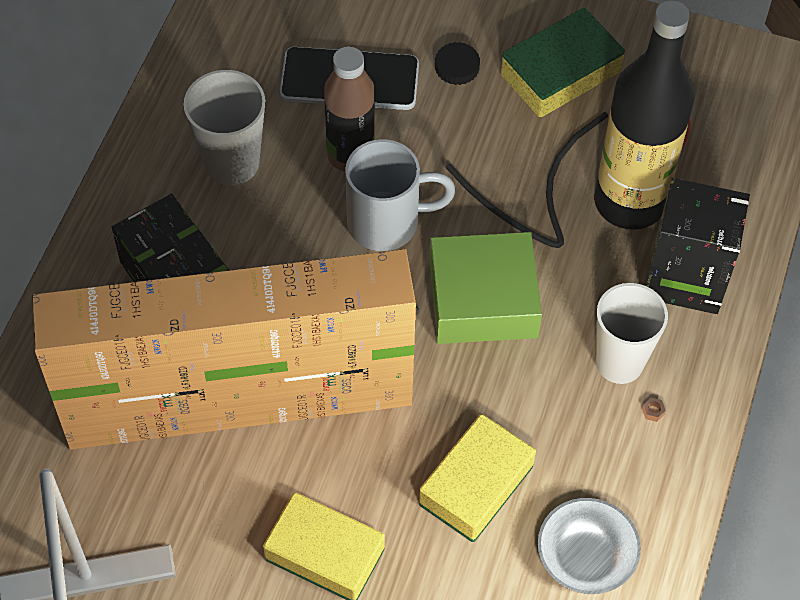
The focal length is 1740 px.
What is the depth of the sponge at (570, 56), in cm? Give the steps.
Real size ≈ 12.1 cm
Endpoints: (514, 89), (610, 34)
Size in the image = √((610 - 514)² + (89 - 34)²) = 111 px
Distance from the camera = focal length × real size / size in the image = 1740 × 12.1 / 111 = 189.7 cm
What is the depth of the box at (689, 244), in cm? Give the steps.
Real size ≈ 7.7 cm
Endpoints: (656, 237), (737, 255)
Size in the image = √((737 - 656)² + (255 - 237)²) = 83 px
Distance from the camera = focal length × real size / size in the image = 1740 × 7.7 / 83 = 161.4 cm
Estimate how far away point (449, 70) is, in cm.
188.3
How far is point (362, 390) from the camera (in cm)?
164.9
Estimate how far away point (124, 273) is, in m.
1.765
